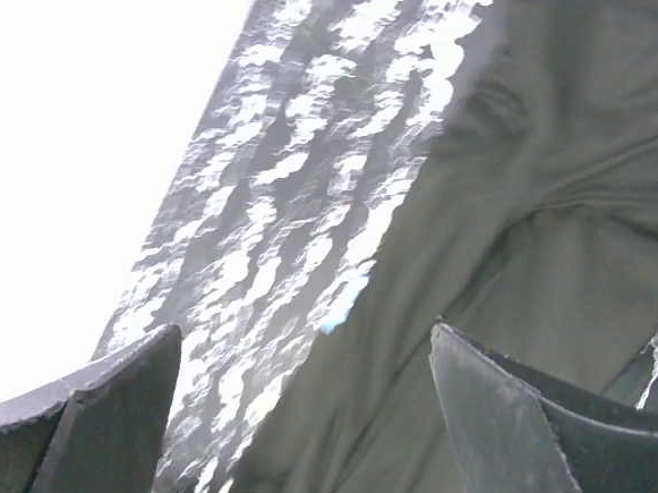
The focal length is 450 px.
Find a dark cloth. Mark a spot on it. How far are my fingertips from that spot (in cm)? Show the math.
Where the fingertips would meet: pixel (302, 334), depth ≈ 14.9 cm
Dark cloth: pixel (526, 237), depth ≈ 34.3 cm
Ahead = object depth - fingertip depth = 34.3 - 14.9 = 19.4 cm
Right of the fingertips ≈ 17.1 cm
Down from the fingertips ≈ -5.0 cm
Total distance = √(ahead² + right² + down²) = √(19.4² + 17.1² + (-5.0)²) = 26.3 cm
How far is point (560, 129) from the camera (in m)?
0.341
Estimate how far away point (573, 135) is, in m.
0.334
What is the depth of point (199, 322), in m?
0.566
